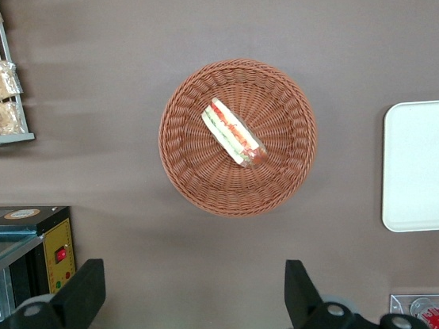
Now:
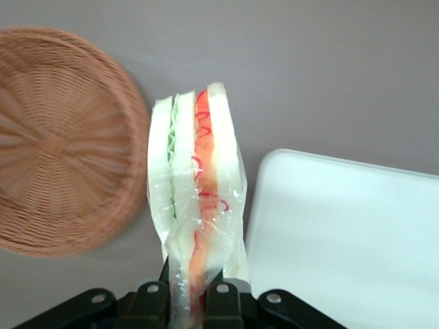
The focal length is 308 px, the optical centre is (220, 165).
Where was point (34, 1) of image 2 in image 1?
[201, 43]
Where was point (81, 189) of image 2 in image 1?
[259, 165]
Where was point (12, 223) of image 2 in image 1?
[220, 199]
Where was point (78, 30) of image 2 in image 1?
[235, 55]
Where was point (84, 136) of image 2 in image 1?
[255, 128]
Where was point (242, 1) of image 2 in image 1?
[347, 5]
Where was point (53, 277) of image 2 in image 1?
[247, 233]
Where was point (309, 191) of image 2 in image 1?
[421, 129]
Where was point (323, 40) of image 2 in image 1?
[412, 17]
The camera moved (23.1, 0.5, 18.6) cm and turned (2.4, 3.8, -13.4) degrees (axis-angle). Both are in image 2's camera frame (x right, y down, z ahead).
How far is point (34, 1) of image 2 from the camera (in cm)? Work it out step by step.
In image 1: (201, 43)
Lens distortion: small
Without the rotation = (201, 43) rotated by (-2.4, -3.8, 13.4) degrees = (208, 54)
Shift in x = 208 - 34 = 174 px
Pixels from centre = 208 - 220 = -12 px
Depth = (focal length * move right - pixels from centre * move ahead) / shift = (308 * 23.1 - (-12) * 18.6) / 174 = (7114.8 - (-223.2)) / 174 = 7338 / 174 = 42.2 cm
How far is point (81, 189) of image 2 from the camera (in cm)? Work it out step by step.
In image 1: (259, 165)
Lens distortion: small
Without the rotation = (259, 165) rotated by (-2.4, -3.8, 13.4) degrees = (236, 184)
Shift in x = 236 - 81 = 155 px
Pixels from centre = 236 - 220 = 16 px
Depth = (focal length * move right - pixels from centre * move ahead) / shift = (308 * 23.1 - 16 * 18.6) / 155 = (7114.8 - 297.6) / 155 = 6817.2 / 155 = 44.0 cm
